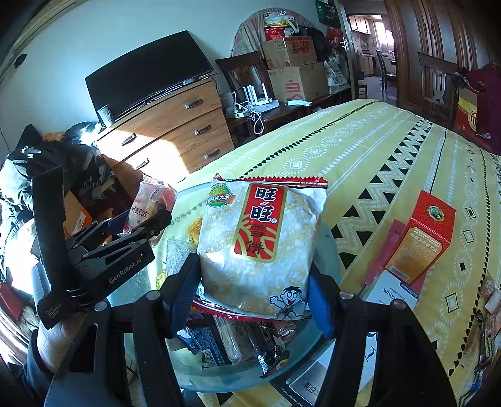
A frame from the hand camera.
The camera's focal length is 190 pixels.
Compare the depth of the white rice-cracker bag and the white box; which is closer to the camera?

white rice-cracker bag

Need depth of the tub from the camera. I need it in inches. Digits only.

14.7

Is the white rice-cracker bag's width bigger than 6 inches?

nope

Distance from the white rice-cracker bag seen at (260, 247) to the white box seen at (395, 291) (inches)? Digits only.

6.9

